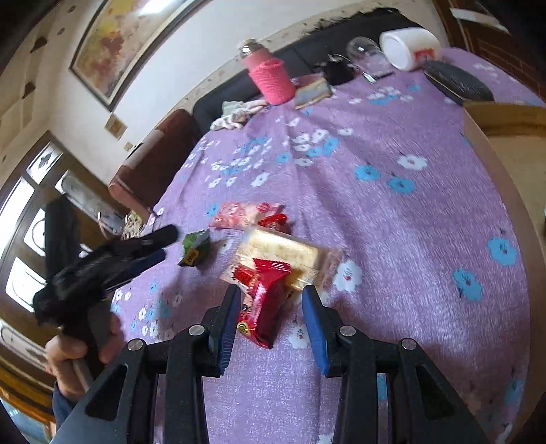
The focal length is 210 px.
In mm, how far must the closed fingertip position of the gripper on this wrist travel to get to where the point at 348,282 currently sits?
51

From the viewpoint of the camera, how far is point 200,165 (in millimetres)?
461

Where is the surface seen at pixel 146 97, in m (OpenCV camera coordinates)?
(-1.191, -1.334, 1.429)

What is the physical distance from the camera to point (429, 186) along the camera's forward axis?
0.422ft

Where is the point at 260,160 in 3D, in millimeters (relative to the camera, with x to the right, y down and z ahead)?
(-15, -114, 302)

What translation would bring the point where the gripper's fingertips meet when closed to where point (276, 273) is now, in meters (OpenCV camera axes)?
(0.004, -0.010, 0.018)

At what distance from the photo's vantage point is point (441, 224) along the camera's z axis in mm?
110

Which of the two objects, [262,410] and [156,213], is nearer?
[262,410]

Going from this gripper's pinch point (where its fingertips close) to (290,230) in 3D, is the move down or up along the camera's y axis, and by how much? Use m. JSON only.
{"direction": "up", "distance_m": 0.042}

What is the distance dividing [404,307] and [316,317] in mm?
60

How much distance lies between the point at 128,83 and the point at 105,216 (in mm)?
1989

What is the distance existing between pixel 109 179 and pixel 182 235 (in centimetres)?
333.5

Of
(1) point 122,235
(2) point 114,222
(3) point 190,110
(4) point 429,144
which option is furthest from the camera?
(2) point 114,222

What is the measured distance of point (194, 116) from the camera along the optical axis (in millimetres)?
1448

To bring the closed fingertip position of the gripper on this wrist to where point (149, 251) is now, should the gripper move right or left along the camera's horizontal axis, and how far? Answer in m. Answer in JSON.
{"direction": "left", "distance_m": 0.109}

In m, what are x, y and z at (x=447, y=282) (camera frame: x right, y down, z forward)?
(0.107, 0.028, 0.090)

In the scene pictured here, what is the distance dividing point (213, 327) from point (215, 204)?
0.813 ft

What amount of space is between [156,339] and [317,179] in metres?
0.269

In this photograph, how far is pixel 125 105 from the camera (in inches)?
58.19

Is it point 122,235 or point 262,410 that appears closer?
point 262,410

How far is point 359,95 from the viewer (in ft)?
0.868

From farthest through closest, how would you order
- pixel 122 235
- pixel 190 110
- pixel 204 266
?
pixel 122 235 → pixel 190 110 → pixel 204 266

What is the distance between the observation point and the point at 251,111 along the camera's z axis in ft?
1.536

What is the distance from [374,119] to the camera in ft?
0.682

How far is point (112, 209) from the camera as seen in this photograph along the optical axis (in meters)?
2.531

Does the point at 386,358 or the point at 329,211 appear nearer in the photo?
the point at 386,358

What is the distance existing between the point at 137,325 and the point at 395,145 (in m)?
0.411
